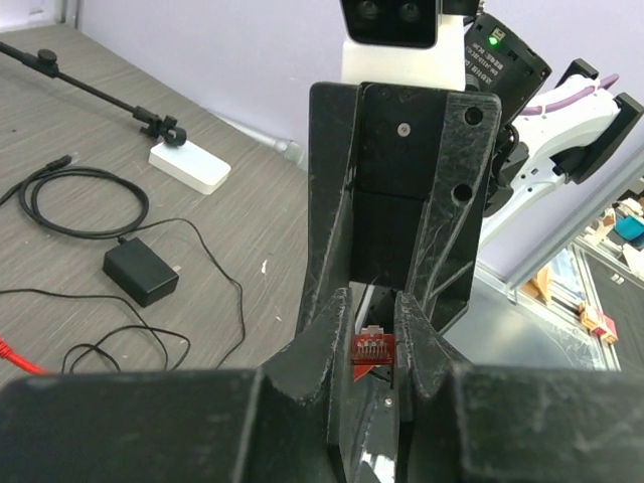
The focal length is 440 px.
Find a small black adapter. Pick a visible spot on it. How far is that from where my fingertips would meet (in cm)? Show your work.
Where the fingertips would meet: pixel (370, 296), depth ≈ 14.9 cm
Small black adapter: pixel (137, 269), depth ≈ 48.4 cm
Ahead = object depth - fingertip depth = 48.4 - 14.9 = 33.5 cm
Right of the fingertips ≈ -26.7 cm
Down from the fingertips ≈ 1.0 cm
Distance = √(ahead² + right² + down²) = √(33.5² + (-26.7)² + 1.0²) = 42.9 cm
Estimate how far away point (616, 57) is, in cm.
67.0
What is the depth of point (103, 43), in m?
0.835
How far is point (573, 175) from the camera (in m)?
0.517
